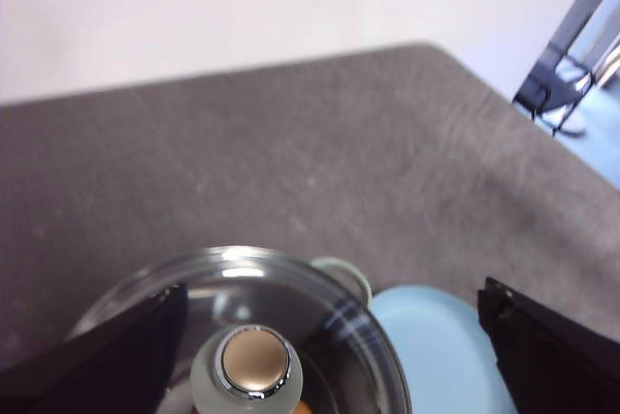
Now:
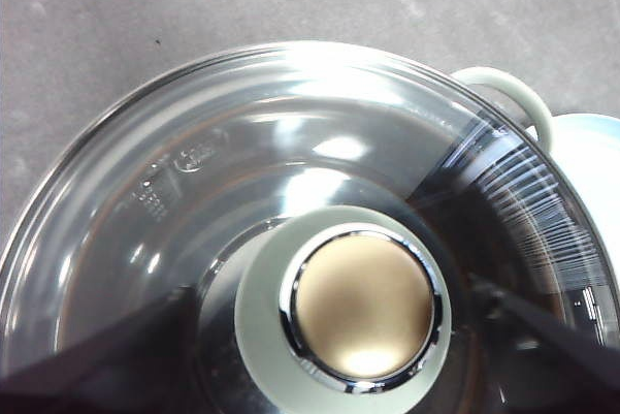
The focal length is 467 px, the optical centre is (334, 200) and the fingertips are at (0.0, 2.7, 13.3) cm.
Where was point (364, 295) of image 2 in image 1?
[253, 355]
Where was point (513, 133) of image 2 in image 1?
[350, 297]
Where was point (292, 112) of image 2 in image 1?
[223, 289]
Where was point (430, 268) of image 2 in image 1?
[287, 346]
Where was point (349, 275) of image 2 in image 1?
[246, 347]
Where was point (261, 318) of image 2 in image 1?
[205, 380]
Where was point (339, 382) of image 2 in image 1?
[245, 394]
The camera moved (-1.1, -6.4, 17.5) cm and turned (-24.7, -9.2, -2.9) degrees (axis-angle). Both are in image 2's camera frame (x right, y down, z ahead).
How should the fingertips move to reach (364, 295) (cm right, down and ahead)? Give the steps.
Match in image 1: (253, 355)
Lens distortion: small
Corrected for the turn = (253, 355) rotated by (24.7, 9.2, 2.9) degrees = (329, 145)
Shift in y = 145 - 295 = -150 px
Pixels from centre = 145 - 200 = -55 px
Depth = (focal length * move down - pixels from centre * move ahead) / shift = (467 * (-6.4) - (-55) * 17.5) / (-150) = (-2988.8 - (-962.5)) / (-150) = -2026.3 / (-150) = 13.5 cm
Right of the camera = (x - centre x) * depth / focal length = (364 - 334) * 13.5 / 467 = 0.9 cm
Down from the camera = (y - centre y) * depth / focal length = (295 - 200) * 13.5 / 467 = 2.7 cm
From the fingertips = (right, down, depth) - fingertips = (0.9, 2.7, 13.5) - (0.0, 2.7, 13.3) = (0.9, 0.0, 0.2) cm
Between the fingers? yes
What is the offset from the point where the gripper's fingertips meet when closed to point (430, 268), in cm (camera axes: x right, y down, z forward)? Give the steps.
Match in image 1: (287, 346)
Lens distortion: small
Corrected for the turn = (287, 346) rotated by (24.7, 9.2, 2.9) degrees = (362, 139)
Shift in y = 139 - 268 = -129 px
Pixels from centre = 139 - 200 = -61 px
Depth = (focal length * move down - pixels from centre * move ahead) / shift = (467 * (-6.4) - (-61) * 17.5) / (-129) = (-2988.8 - (-1067.5)) / (-129) = -1921.3 / (-129) = 14.9 cm
Right of the camera = (x - centre x) * depth / focal length = (430 - 334) * 14.9 / 467 = 3.1 cm
Down from the camera = (y - centre y) * depth / focal length = (268 - 200) * 14.9 / 467 = 2.2 cm
From the fingertips = (right, down, depth) - fingertips = (3.1, 2.2, 14.9) - (0.0, 2.7, 13.3) = (3.1, -0.5, 1.6) cm
Between the fingers? no
